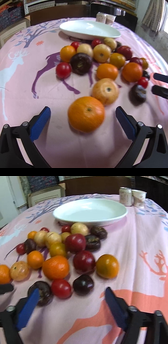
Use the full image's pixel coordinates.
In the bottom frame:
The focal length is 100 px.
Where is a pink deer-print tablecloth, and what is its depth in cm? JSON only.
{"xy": [145, 232], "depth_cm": 21.6}
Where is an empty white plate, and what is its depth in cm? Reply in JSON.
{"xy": [90, 211], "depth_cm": 34.8}
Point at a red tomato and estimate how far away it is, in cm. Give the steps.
Location: (61, 288)
Edges: (60, 279), (62, 299)
Size in pixels = √((62 - 60)² + (299 - 279)²) = 20 px
True size ≈ 3.0 cm
Depth = focal length · true size / size in pixels = 100 · 3.0 / 20 = 15.0 cm
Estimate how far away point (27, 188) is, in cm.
121.5
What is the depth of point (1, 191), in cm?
86.2
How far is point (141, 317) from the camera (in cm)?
5.7
